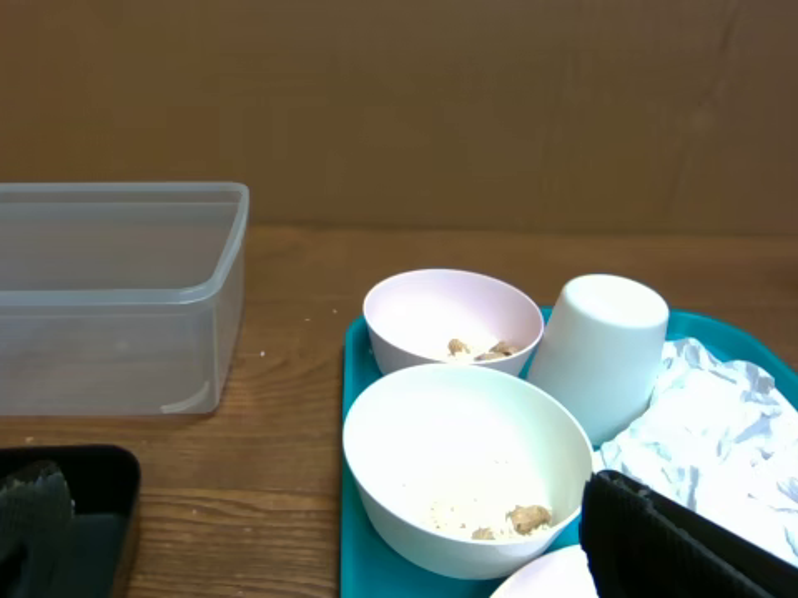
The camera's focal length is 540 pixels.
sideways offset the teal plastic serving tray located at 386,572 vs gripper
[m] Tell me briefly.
0.028 m to the right, more or less.

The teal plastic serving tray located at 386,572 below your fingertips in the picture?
Yes.

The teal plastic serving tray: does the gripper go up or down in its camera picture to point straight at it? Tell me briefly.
Shift down.

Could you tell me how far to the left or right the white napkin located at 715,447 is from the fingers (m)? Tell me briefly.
Something like 0.201 m to the right.

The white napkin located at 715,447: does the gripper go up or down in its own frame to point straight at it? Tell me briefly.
You'd move down.

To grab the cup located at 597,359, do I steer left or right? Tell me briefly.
Right, I think.

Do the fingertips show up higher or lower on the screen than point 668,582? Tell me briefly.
In the 2D image, the fingertips appear higher than point 668,582.

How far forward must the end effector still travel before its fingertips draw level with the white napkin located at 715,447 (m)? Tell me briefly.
Something like 0.145 m.

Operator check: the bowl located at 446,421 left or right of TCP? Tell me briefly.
The bowl located at 446,421? right.

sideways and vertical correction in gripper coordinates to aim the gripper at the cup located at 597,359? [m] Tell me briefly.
It's 0.151 m to the right and 0.091 m down.

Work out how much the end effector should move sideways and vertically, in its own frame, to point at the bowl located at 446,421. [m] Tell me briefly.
You'd move 0.067 m to the right and 0.122 m down.

